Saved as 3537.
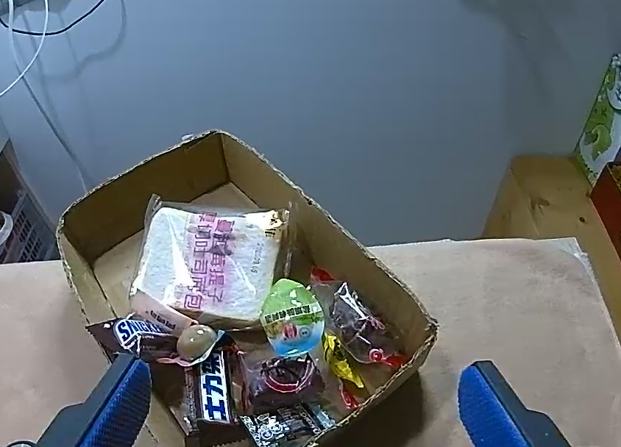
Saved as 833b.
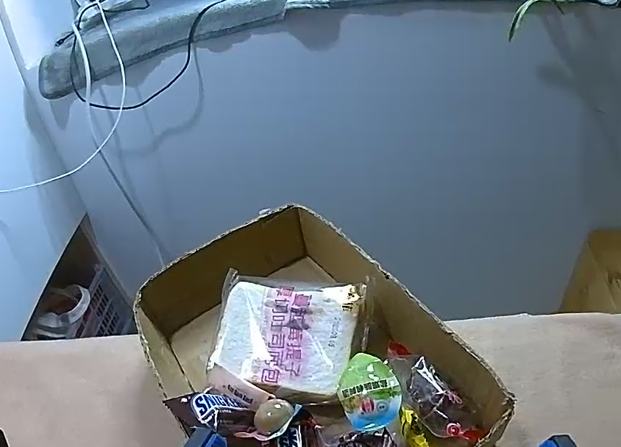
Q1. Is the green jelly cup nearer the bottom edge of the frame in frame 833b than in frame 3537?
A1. Yes

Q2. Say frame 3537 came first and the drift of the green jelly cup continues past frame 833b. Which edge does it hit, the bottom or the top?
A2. The bottom

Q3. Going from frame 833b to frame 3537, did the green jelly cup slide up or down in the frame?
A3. Up

